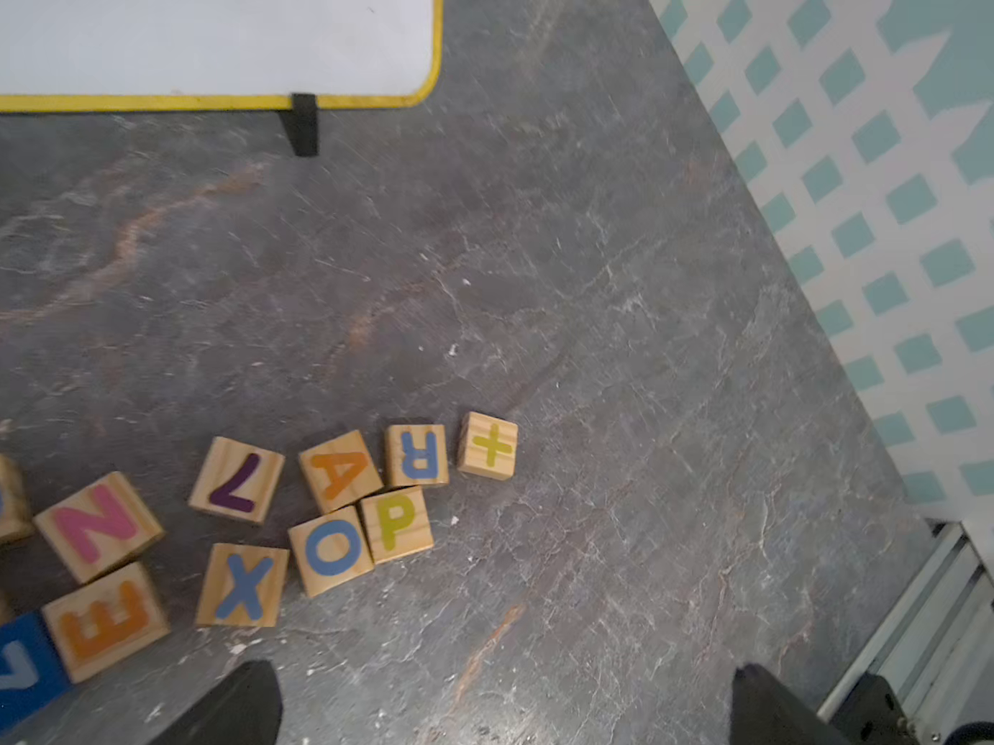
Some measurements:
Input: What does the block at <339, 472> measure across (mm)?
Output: around 31 mm
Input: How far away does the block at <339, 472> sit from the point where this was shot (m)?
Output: around 0.231 m
